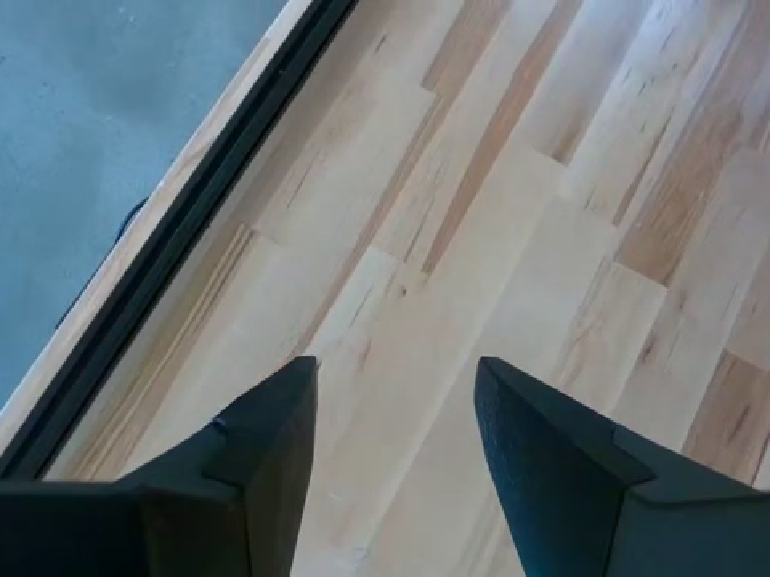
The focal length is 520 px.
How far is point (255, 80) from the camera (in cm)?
34.5
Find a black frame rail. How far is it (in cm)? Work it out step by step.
Location: (124, 311)
Edges: (156, 229), (190, 251)
Apparent size = √((190 - 156)² + (251 - 229)²) = 40 px
Physical size ≈ 2.4 cm
Depth = focal length × physical size / apparent size = 520 × 2.4 / 40 = 31.2 cm
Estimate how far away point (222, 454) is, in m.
0.065
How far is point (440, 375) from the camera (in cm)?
31.5
